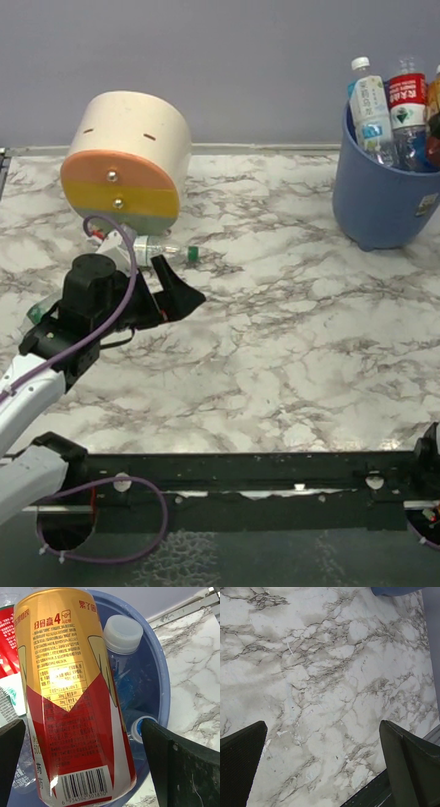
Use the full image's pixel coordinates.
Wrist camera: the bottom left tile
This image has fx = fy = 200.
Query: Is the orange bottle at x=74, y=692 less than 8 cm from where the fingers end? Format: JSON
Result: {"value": true}
